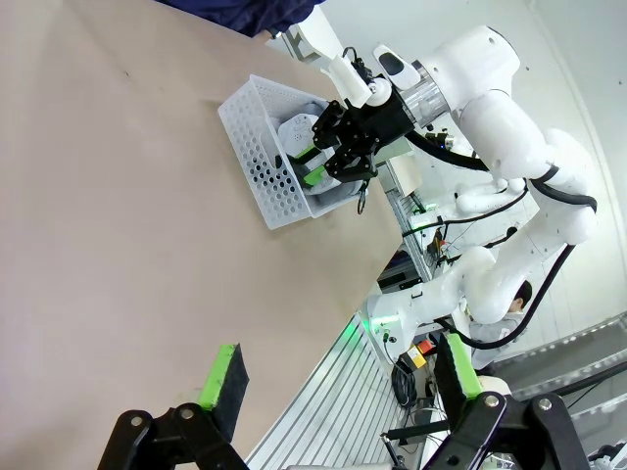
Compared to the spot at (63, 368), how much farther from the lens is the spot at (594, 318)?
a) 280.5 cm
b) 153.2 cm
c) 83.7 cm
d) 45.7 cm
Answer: a) 280.5 cm
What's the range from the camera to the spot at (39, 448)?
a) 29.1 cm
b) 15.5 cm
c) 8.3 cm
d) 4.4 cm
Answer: b) 15.5 cm
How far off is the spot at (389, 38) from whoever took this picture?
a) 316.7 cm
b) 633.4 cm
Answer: a) 316.7 cm
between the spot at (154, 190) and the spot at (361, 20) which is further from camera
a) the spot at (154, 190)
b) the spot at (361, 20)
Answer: b) the spot at (361, 20)
